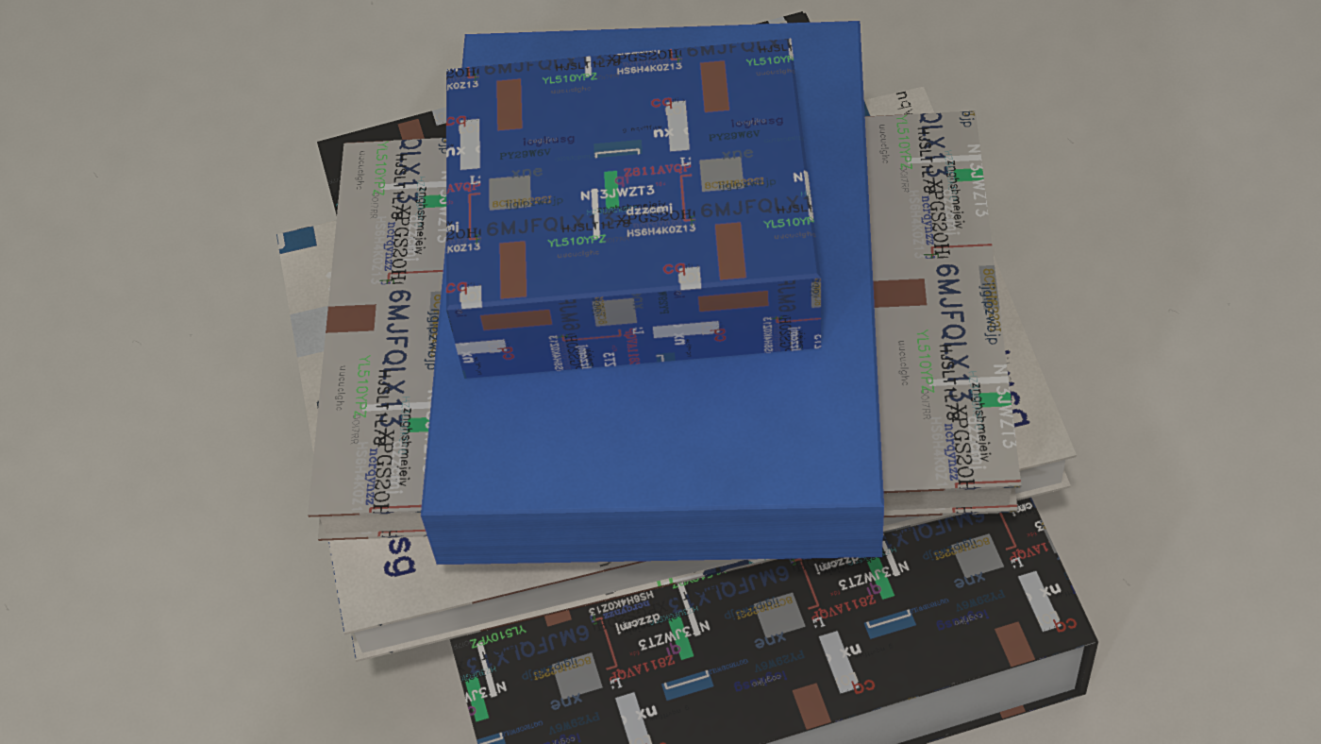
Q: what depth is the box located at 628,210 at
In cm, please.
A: around 49.4 cm
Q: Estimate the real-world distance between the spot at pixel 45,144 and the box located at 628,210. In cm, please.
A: around 26.5 cm
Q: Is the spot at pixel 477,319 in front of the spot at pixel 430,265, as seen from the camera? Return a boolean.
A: true
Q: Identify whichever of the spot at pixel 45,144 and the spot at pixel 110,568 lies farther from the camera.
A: the spot at pixel 45,144
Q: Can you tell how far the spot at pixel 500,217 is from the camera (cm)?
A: around 49.5 cm
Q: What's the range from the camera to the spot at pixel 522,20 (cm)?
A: around 69.0 cm
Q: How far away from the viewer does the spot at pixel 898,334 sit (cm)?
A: around 53.7 cm
